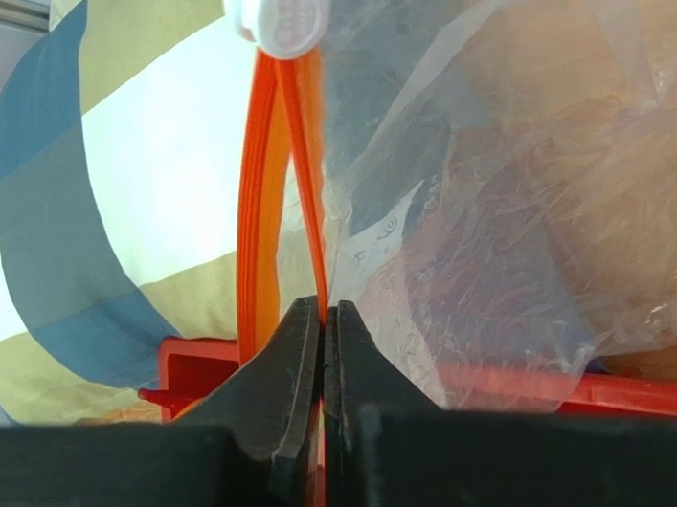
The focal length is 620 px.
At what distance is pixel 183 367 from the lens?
0.53m

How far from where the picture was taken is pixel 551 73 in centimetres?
31.1

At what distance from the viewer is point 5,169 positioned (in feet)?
1.75

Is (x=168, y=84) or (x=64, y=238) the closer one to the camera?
(x=168, y=84)

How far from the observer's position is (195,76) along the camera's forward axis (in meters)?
0.38

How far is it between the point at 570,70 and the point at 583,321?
0.440 feet

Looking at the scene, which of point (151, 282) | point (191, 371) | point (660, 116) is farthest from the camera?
point (191, 371)

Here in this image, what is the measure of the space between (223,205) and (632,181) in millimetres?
233

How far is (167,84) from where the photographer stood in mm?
395

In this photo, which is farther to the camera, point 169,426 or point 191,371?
point 191,371

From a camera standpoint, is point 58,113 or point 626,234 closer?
point 626,234

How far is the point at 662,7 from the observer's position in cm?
31.1

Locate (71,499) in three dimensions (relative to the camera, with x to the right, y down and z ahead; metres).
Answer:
(-0.014, 0.013, 0.031)

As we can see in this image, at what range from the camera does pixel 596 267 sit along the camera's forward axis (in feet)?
1.10

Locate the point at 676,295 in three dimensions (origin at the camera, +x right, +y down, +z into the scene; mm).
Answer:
(187, 23, 345)

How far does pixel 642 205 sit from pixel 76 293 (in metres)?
0.41

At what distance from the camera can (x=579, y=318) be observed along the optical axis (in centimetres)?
33.9

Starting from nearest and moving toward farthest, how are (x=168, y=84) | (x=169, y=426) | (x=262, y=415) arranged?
(x=169, y=426) → (x=262, y=415) → (x=168, y=84)

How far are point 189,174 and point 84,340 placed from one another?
0.22m

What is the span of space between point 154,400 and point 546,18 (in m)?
0.41

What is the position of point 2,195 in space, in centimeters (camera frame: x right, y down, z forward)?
(-30.0, -5.2, 54.0)

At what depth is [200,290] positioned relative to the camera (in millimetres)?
424

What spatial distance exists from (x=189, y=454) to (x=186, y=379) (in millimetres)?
520
